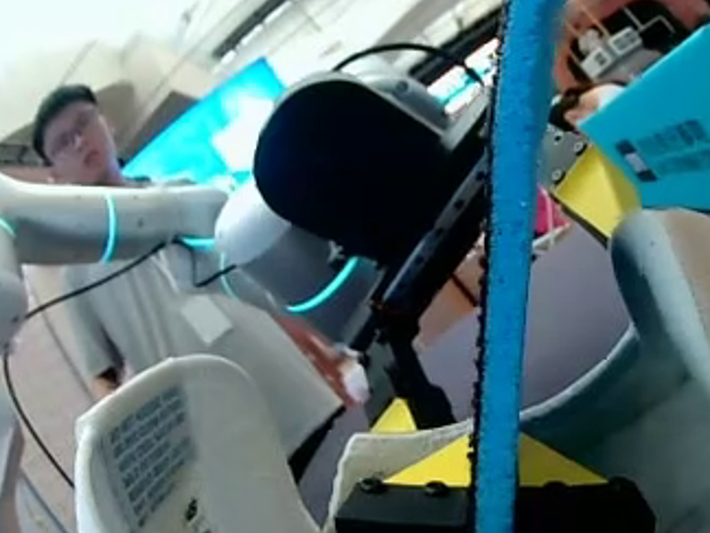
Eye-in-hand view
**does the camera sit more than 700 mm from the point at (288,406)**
yes

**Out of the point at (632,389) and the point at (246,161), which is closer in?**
Measured from the camera, the closer of the point at (632,389) and the point at (246,161) is the point at (632,389).

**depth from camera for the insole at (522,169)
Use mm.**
The insole at (522,169) sits 58 mm from the camera.

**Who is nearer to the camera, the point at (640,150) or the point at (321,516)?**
When the point at (640,150) and the point at (321,516) are compared by distance to the camera, the closer is the point at (640,150).

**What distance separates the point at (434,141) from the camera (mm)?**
Measured from the camera, the point at (434,141) is 196 mm away.

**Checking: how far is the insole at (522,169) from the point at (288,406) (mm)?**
Between the insole at (522,169) and the point at (288,406), the distance is 912 mm.

